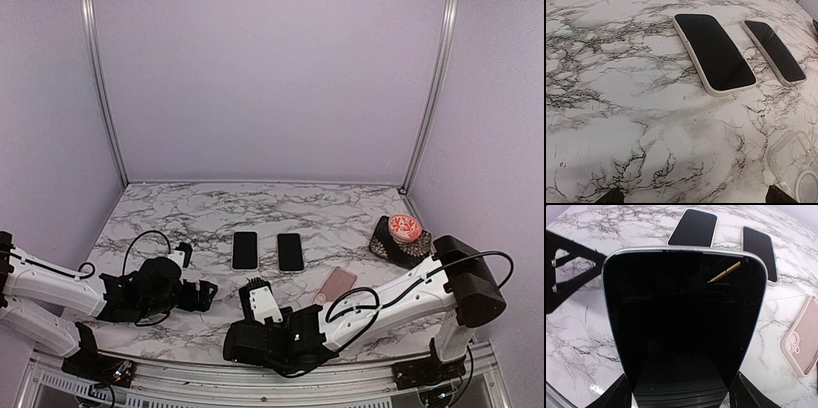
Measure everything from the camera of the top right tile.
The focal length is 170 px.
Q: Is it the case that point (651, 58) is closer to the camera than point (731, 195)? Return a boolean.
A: false
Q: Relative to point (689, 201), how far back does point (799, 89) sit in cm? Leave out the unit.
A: 10.5
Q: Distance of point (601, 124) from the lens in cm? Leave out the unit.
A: 15.4
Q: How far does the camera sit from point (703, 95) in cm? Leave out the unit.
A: 19.2
